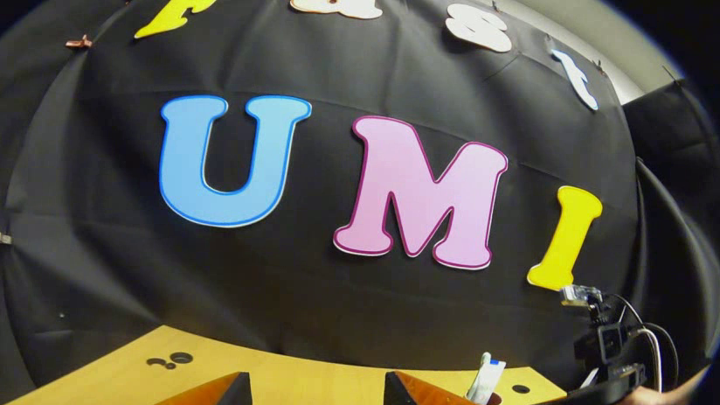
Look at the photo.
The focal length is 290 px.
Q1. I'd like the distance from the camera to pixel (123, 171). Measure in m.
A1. 0.471 meters

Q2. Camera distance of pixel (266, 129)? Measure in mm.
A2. 524 millimeters

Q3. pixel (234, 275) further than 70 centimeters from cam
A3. no

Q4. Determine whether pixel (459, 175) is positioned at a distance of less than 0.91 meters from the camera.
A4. yes

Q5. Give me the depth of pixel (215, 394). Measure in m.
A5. 0.089 meters

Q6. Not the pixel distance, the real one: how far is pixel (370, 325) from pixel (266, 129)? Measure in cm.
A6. 52.4 centimeters

